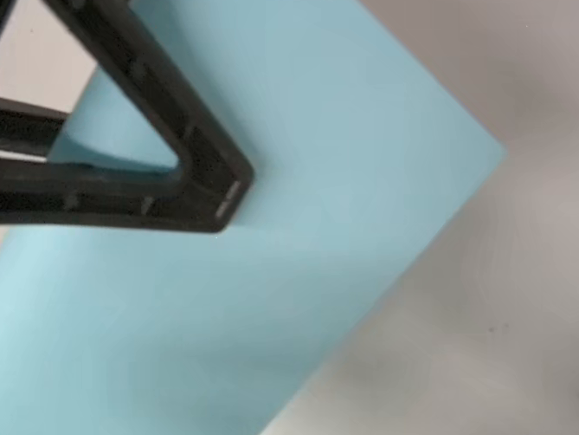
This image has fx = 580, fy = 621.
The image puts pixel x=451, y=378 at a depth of 6.8 inches.
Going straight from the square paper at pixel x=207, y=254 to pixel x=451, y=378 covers 3.3 inches.
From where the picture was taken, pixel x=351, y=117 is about 4.7 inches away.
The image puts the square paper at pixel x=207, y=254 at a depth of 4.9 inches.
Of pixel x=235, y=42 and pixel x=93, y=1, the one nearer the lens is pixel x=93, y=1.
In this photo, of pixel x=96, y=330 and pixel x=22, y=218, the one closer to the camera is pixel x=22, y=218.
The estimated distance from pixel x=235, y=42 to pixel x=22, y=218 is 2.0 inches.
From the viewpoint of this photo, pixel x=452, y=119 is 4.8 inches away.
